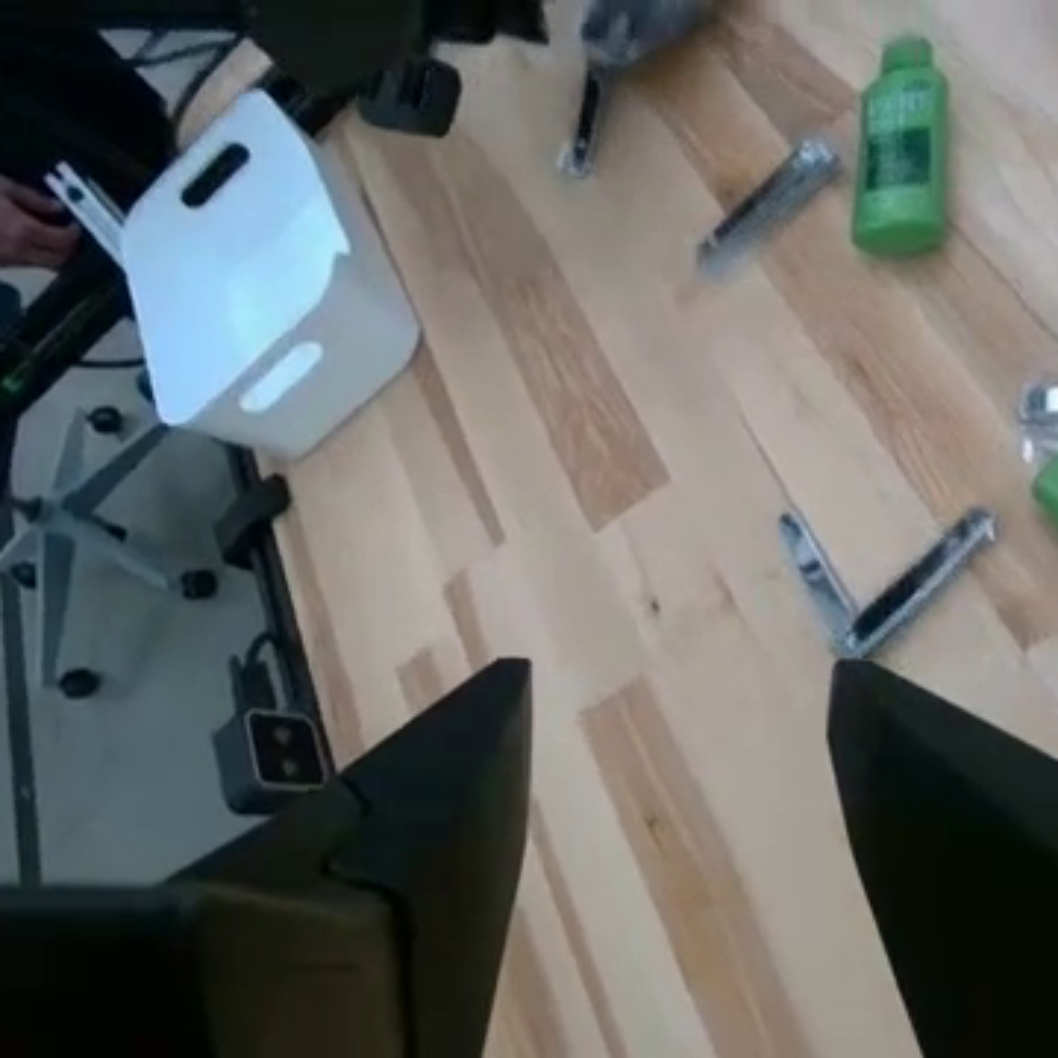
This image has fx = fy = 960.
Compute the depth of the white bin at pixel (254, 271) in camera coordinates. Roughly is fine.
About 647 mm
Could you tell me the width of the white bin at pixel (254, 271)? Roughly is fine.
About 145 mm
